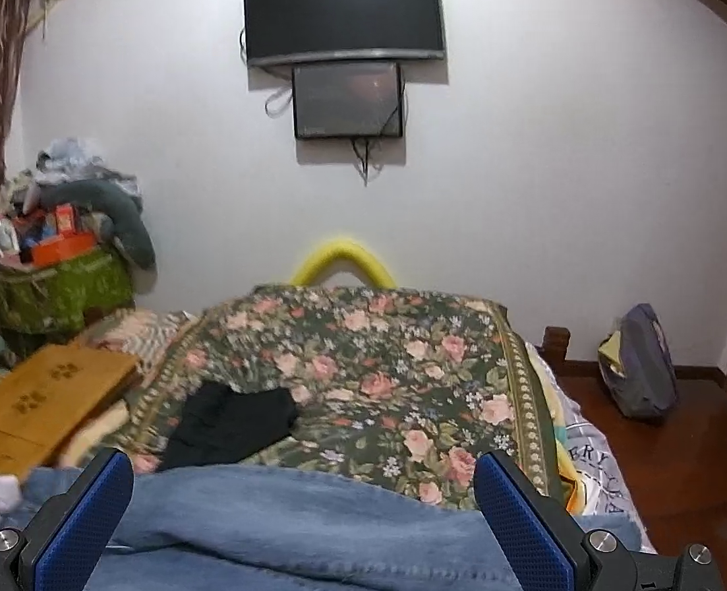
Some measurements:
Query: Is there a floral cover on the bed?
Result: Yes, there is.
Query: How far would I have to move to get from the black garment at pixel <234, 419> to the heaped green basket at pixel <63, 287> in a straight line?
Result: About 118.1 cm
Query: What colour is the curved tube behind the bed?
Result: The curved tube is yellow.
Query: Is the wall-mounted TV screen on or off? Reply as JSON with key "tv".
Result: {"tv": "off"}
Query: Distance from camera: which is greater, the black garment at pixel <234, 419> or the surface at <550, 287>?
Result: The surface at <550, 287>
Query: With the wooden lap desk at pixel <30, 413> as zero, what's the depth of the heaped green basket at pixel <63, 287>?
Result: About 68.5 cm
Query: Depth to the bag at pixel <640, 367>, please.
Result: About 139.9 cm
